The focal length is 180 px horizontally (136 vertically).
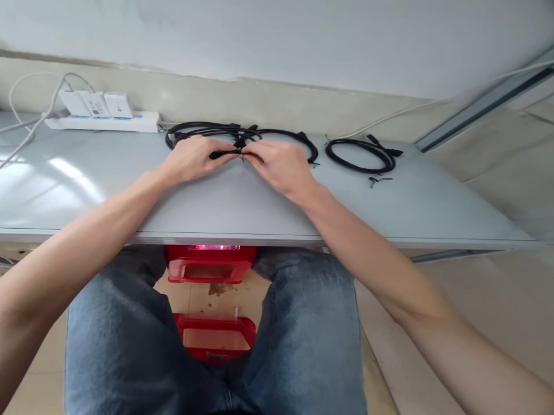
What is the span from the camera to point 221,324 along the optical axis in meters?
0.65

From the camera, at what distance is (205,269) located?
0.80 meters

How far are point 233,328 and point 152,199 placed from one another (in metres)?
0.76

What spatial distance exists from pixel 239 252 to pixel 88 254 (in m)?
0.44

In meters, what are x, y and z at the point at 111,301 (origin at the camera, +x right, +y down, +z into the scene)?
(-0.250, 0.196, 0.224)

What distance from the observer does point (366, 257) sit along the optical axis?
11.41 inches

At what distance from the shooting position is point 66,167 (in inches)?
17.42

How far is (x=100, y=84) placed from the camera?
300 mm

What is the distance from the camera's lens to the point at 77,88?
0.825 feet

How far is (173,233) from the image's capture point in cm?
24.4

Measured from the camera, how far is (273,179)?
0.942ft

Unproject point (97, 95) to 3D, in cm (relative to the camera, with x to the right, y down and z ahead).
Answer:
(-34.0, -29.2, 27.0)

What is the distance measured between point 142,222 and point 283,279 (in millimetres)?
321

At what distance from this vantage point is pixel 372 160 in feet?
1.70

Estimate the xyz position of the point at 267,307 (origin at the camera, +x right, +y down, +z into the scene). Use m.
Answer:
(-0.023, 0.298, 0.426)

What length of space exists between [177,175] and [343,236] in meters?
0.26
